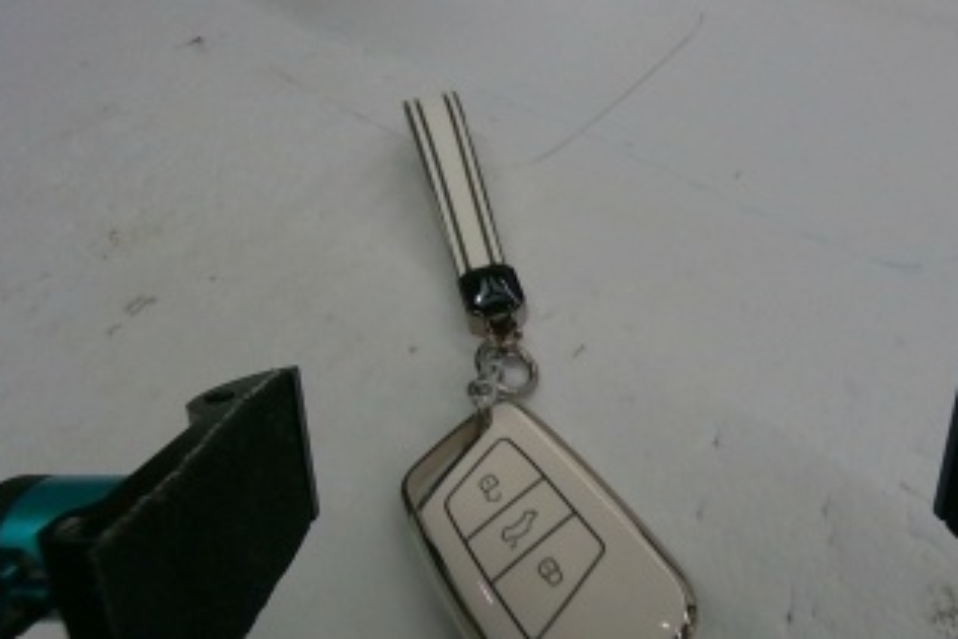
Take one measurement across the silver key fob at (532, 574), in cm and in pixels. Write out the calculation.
True size ≈ 3.8 cm
Edges: (464, 632), (618, 503)
Size in the image = √((618 - 464)² + (632 - 503)²) = 201 px
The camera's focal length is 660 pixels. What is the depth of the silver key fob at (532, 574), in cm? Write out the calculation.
Depth = focal length · true size / size in the image = 660 · 3.8 / 201 = 12.5 cm
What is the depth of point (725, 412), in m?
0.164
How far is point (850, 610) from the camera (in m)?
0.136
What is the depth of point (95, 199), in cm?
21.5
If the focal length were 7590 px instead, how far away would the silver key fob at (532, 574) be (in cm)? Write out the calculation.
Depth = focal length · true size / size in the image = 7590 · 3.8 / 201 = 143.5 cm
